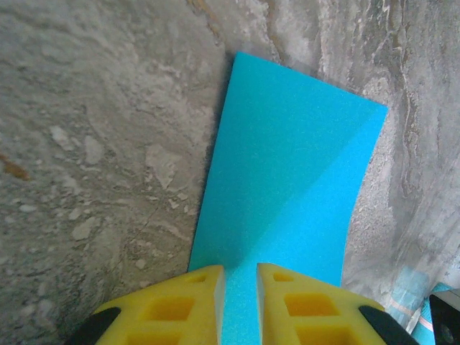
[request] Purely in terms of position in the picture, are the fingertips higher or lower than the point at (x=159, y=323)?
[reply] higher
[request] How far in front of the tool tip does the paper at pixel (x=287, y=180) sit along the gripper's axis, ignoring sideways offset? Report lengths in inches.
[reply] 0.8 inches
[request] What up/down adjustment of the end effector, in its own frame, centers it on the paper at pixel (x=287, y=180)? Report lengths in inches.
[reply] up: 1.0 inches
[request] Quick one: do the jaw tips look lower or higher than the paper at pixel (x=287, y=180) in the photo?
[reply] lower
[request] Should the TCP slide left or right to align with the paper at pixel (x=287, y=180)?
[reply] right
